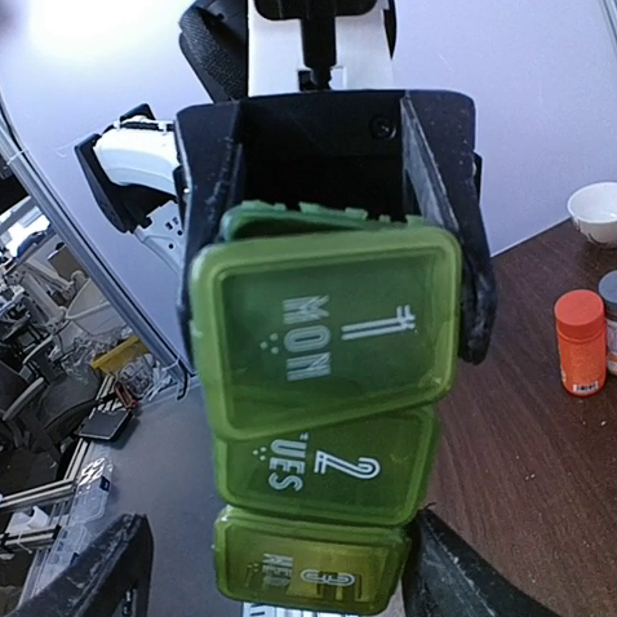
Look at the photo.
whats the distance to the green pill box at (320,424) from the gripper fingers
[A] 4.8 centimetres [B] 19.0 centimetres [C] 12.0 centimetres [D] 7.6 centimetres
A
